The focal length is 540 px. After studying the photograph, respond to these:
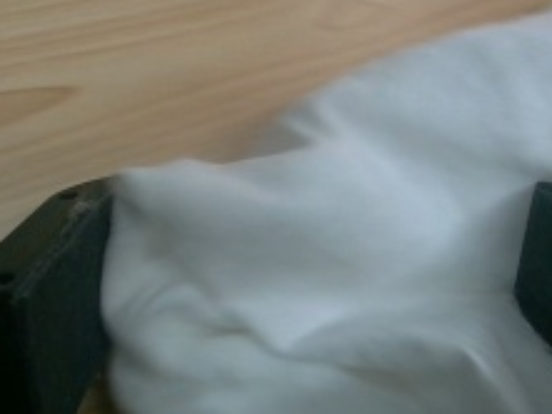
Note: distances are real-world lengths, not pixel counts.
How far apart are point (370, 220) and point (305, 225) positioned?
0.01 metres

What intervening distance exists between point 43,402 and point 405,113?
80 millimetres

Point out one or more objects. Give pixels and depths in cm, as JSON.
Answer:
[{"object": "garment", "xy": [345, 298], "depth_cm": 9.0}]

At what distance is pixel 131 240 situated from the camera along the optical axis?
0.09m

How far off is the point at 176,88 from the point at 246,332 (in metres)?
0.06

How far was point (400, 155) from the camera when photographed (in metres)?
0.10

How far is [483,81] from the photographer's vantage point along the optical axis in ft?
0.37

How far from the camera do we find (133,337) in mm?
84

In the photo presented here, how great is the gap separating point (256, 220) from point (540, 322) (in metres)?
0.05

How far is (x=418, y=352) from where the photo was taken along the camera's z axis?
8.5 centimetres

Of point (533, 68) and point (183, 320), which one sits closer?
point (183, 320)

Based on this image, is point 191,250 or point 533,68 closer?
point 191,250

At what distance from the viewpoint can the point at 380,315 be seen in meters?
0.09

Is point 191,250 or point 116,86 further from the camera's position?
point 116,86

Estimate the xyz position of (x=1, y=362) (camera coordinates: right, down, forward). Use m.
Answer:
(-0.032, 0.018, 0.063)

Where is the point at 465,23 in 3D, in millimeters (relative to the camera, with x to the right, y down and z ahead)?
(52, -50, 148)

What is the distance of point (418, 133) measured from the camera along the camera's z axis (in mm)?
104

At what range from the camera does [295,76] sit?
5.12 inches
